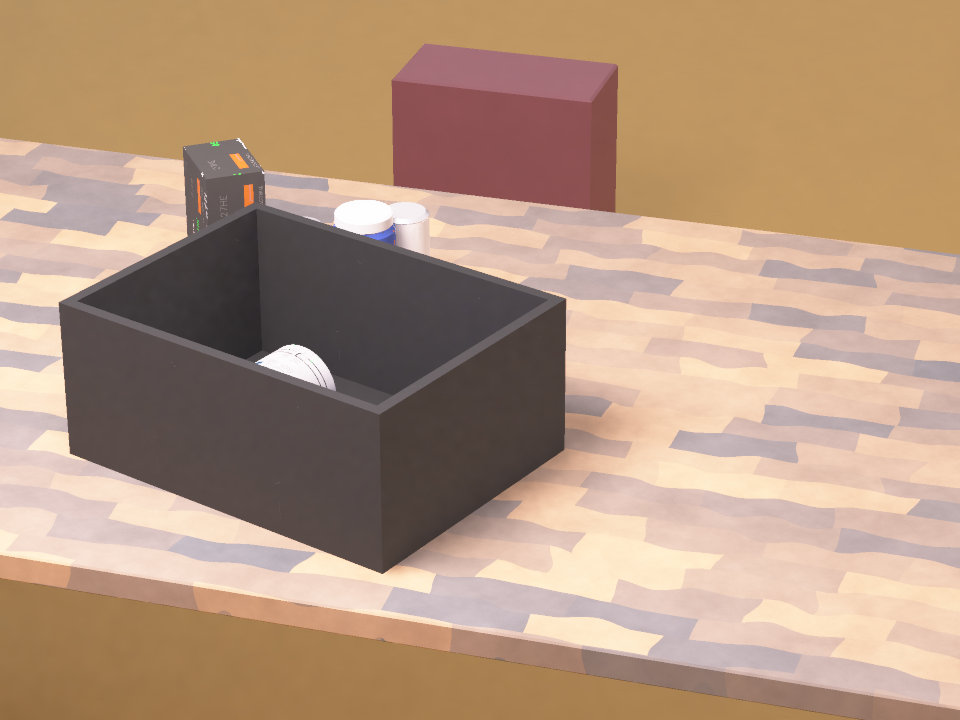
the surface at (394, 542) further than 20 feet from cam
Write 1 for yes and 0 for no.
0

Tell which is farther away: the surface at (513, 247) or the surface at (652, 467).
The surface at (513, 247)

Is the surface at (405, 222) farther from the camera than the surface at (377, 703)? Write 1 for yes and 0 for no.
0

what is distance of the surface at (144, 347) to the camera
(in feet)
9.4 feet

